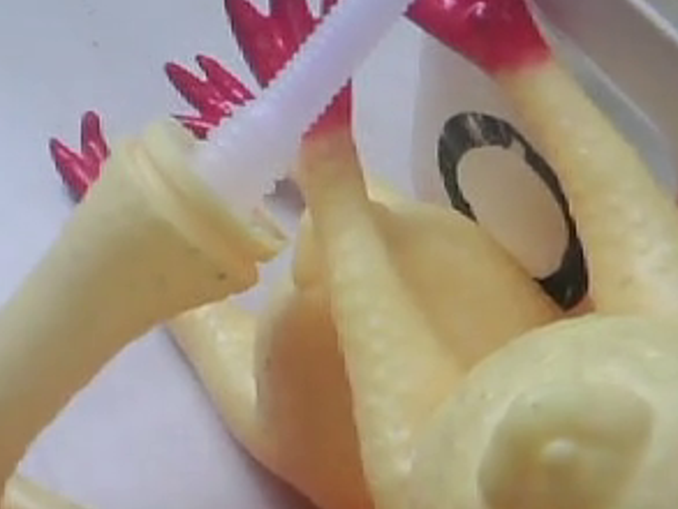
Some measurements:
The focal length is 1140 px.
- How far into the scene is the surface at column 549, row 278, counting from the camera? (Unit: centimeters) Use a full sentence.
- Along the camera's viewing axis, the surface at column 549, row 278 is 28.1 cm out.
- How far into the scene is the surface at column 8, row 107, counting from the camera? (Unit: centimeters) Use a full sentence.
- Along the camera's viewing axis, the surface at column 8, row 107 is 37.6 cm out.
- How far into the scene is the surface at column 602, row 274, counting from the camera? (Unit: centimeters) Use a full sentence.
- Along the camera's viewing axis, the surface at column 602, row 274 is 23.1 cm out.
